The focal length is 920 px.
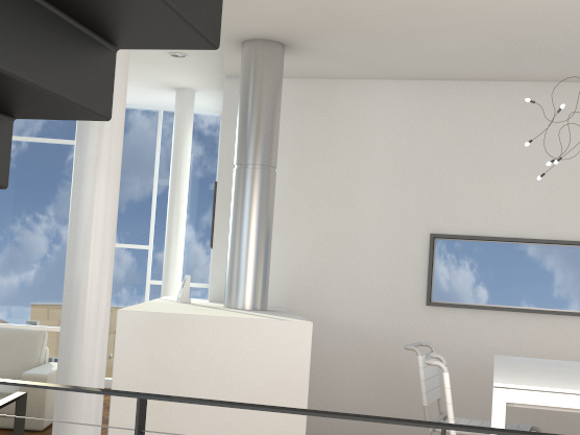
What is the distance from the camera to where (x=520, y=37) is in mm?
4332

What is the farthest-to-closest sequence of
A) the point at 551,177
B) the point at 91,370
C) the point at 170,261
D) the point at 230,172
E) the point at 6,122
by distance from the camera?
the point at 170,261 > the point at 230,172 > the point at 551,177 > the point at 91,370 > the point at 6,122

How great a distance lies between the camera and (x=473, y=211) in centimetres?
521

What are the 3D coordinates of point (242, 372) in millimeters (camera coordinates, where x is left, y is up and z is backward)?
(181, -594, -3520)

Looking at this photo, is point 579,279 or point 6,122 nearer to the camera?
point 6,122

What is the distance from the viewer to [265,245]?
15.1ft

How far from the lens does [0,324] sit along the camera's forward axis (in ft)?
25.6

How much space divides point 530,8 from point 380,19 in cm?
66

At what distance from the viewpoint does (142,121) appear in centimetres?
801

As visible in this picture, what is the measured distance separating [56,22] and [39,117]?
1.13 feet

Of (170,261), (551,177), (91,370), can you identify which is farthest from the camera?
(170,261)

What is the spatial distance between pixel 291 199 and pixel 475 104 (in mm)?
1179

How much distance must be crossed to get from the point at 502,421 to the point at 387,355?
2.47 meters

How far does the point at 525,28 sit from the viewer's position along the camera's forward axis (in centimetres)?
419

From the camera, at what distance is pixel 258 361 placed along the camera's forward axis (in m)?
3.53

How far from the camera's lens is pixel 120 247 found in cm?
792

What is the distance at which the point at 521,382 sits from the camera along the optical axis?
113 inches

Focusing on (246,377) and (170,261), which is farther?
(170,261)

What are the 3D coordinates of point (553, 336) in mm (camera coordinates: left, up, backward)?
(-1435, -649, -5058)

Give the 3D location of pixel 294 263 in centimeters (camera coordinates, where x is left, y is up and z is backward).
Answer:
(-3, -27, -540)

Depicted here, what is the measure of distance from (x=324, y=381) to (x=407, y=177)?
1.26 meters

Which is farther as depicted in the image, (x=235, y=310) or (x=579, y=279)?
(x=579, y=279)

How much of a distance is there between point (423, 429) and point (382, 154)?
1.57 metres
